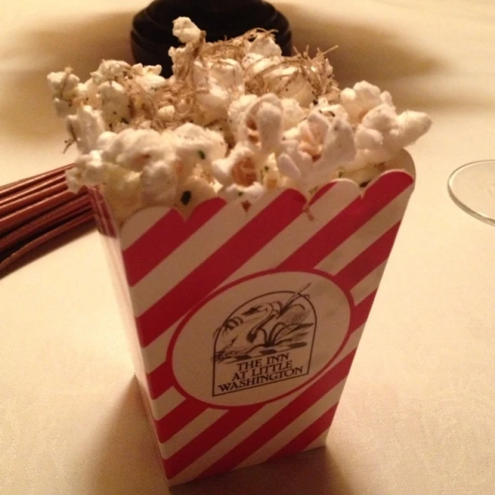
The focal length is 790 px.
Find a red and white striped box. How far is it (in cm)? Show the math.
Pixel: (250, 315)
Edge pixels: (158, 448), (385, 172)
Apparent size = √((385 − 158)² + (448 − 172)²) = 357 px
True size ≈ 10.5 cm
Distance = focal length × true size ÷ apparent size = 790 × 10.5 ÷ 357 = 23.2 cm
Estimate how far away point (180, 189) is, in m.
0.202
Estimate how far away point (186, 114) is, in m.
0.222
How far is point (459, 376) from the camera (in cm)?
30.9
